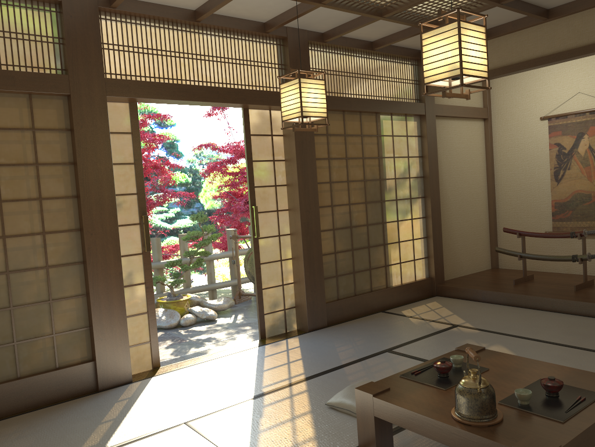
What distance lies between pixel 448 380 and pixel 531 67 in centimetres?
383

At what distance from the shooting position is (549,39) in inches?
201

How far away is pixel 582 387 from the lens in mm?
2514

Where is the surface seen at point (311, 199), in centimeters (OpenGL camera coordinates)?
(14, 24, -517)

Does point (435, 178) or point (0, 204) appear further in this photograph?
point (435, 178)

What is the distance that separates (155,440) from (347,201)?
3.29m

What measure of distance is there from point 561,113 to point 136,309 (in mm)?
5485

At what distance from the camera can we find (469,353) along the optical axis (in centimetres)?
227

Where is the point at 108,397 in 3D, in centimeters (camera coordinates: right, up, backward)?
(-137, -126, -374)

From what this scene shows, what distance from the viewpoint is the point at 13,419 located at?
11.4ft

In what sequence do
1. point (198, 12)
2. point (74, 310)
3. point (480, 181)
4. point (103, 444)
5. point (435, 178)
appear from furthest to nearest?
1. point (480, 181)
2. point (435, 178)
3. point (198, 12)
4. point (74, 310)
5. point (103, 444)

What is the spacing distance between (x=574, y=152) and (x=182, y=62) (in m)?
4.79

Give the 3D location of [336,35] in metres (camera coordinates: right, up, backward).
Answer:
(0.39, 1.86, -5.10)

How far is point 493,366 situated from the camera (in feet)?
9.43

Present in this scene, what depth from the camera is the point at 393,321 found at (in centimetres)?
530

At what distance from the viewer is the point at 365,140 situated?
5760 mm

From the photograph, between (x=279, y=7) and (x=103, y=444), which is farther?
(x=279, y=7)

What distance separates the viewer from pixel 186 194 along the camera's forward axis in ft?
25.3

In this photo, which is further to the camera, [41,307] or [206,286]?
[206,286]

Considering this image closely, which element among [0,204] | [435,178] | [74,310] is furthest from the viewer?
[435,178]

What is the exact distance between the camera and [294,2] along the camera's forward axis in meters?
4.36

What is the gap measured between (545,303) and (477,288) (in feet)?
2.66

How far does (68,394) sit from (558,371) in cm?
329
